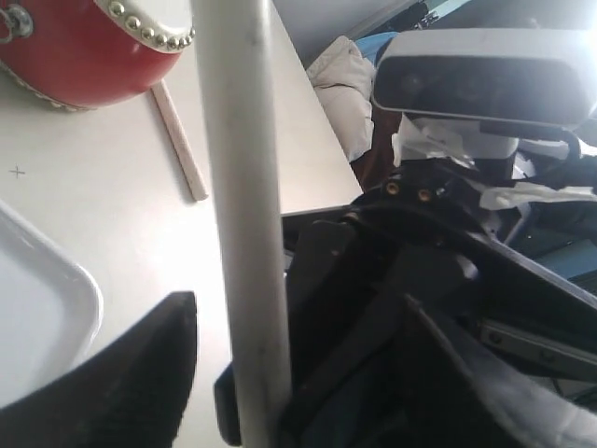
measured depth of the surface at (333,31): 1.298 m.
the surface at (333,31) to the surface at (322,60) straight line: 0.285 m.
range to the surface at (452,80): 0.164 m.
viewer distance to the surface at (169,227): 0.393 m.
